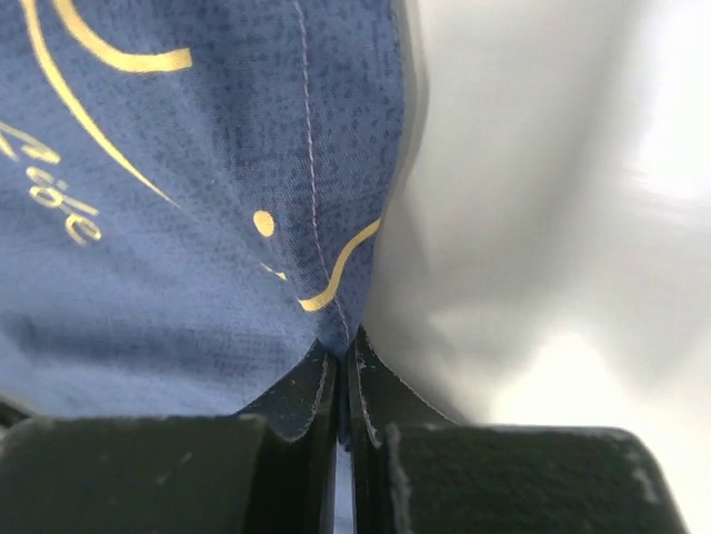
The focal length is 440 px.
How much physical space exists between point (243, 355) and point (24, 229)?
11.0 cm

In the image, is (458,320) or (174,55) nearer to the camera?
(174,55)

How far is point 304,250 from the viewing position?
0.115m

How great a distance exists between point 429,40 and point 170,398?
20.6 centimetres

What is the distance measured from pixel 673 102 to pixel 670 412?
8.5 cm

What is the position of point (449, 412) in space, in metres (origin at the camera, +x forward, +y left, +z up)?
(0.155, -0.034, -0.051)

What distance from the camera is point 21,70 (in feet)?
0.410

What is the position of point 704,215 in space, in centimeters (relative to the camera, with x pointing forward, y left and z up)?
(8.2, -6.6, 1.1)

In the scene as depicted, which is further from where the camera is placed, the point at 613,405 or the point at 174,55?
the point at 613,405

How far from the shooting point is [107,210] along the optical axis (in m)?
0.154

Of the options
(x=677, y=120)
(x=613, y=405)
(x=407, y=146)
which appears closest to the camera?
(x=677, y=120)

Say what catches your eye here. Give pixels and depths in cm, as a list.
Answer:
- blue cloth [189,224]: 14.1 cm

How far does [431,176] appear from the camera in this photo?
0.321 ft

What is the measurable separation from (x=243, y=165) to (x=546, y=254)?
3.00 inches

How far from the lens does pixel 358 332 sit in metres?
0.132

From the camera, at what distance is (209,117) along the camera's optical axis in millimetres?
105

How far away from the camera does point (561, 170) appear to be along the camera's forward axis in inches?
3.42

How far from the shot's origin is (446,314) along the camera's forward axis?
0.409ft
